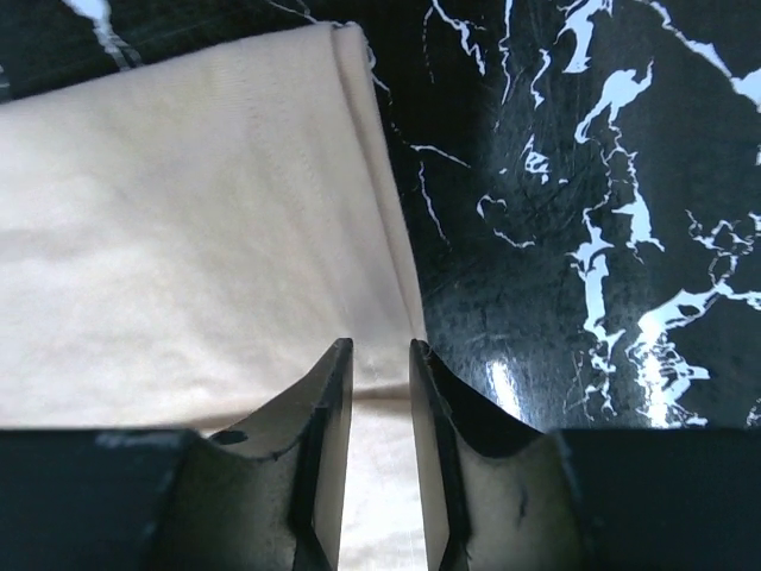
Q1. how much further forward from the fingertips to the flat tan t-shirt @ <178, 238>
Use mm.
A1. around 21 mm

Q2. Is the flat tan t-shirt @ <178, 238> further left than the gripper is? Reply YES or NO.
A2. YES

